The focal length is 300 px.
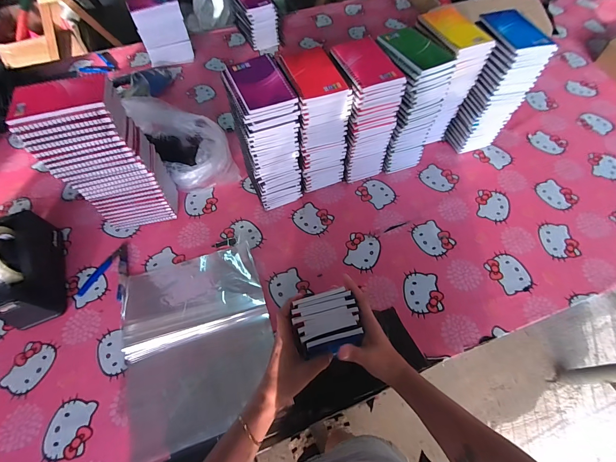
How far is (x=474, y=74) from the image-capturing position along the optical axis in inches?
24.75

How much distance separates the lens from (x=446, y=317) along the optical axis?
55.8 centimetres

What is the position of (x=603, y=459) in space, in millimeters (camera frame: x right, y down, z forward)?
(1197, 925, 1208)

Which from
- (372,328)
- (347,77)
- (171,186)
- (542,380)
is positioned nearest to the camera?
(372,328)

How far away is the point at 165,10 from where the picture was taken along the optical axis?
0.89 meters

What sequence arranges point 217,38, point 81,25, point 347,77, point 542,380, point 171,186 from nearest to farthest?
point 347,77
point 171,186
point 217,38
point 542,380
point 81,25

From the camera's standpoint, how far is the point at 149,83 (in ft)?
2.94

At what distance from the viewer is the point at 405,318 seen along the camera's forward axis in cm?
56.0

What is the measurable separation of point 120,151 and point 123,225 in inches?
9.10

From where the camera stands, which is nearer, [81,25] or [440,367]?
[440,367]

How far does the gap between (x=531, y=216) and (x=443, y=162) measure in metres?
0.23

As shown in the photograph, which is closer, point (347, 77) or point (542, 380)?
point (347, 77)

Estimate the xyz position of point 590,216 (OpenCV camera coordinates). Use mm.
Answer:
(634, -32, 669)

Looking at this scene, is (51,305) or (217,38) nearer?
(51,305)

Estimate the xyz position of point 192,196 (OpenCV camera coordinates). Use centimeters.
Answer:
(-27.6, -8.3, 71.4)

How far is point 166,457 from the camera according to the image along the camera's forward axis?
46.2 centimetres

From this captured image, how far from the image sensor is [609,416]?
1.28 meters

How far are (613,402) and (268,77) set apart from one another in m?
1.88

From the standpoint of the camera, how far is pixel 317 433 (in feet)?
3.95

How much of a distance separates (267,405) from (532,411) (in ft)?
4.75

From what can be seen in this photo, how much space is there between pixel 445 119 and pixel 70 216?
0.94 m

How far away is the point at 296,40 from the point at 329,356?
1056 mm

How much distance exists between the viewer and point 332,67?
1.736ft
